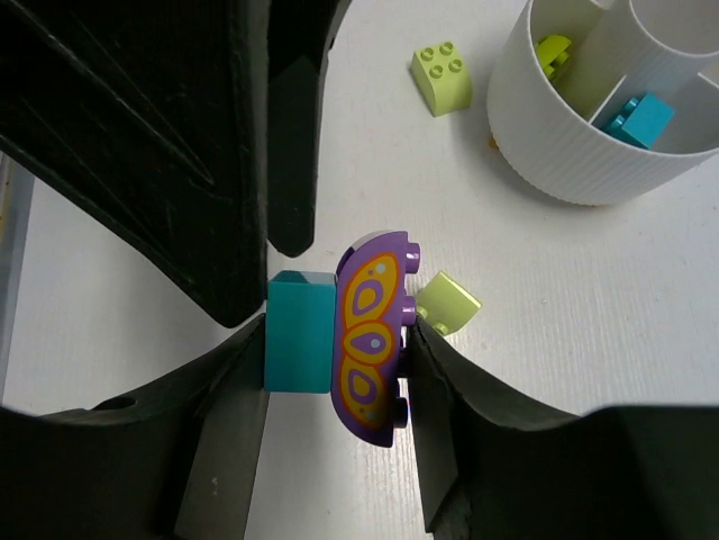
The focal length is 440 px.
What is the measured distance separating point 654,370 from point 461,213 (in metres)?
0.173

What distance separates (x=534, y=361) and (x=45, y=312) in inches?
12.73

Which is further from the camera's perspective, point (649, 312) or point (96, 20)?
point (649, 312)

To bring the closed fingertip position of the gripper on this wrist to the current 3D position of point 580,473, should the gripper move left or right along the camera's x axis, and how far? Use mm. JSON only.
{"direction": "right", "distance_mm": 26}

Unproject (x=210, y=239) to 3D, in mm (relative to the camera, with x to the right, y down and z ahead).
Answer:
(-35, -9, 103)

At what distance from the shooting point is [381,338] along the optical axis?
0.123 meters

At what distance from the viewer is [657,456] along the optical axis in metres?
0.032

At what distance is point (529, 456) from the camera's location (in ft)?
0.157

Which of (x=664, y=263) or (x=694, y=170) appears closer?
(x=664, y=263)

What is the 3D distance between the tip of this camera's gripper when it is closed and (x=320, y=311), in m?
0.029

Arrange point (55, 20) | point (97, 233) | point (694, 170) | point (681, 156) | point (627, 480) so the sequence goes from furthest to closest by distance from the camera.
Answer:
1. point (694, 170)
2. point (97, 233)
3. point (681, 156)
4. point (55, 20)
5. point (627, 480)

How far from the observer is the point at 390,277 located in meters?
0.122

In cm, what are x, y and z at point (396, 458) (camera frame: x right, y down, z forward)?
(2.3, 11.4, 27.6)

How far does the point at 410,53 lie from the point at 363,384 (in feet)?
1.014

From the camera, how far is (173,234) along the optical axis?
4.07 inches

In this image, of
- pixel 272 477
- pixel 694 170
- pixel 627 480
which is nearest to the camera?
pixel 627 480

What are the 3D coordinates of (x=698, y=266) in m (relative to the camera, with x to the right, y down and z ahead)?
(0.252, -0.008, 0.324)

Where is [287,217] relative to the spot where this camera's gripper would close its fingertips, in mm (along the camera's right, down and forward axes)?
(-22, -39, 22)

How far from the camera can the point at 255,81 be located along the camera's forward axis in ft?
0.294

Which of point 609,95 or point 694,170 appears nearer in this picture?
point 609,95

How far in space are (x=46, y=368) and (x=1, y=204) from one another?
0.425 ft

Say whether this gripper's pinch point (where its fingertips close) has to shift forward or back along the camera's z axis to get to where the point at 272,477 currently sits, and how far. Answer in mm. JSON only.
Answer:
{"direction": "forward", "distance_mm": 118}

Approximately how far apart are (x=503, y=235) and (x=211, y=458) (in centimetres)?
27.7

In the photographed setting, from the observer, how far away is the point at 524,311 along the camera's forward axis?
30.6cm

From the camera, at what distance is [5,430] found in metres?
0.039

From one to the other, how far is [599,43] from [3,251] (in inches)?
15.95

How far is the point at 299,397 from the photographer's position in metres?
0.280
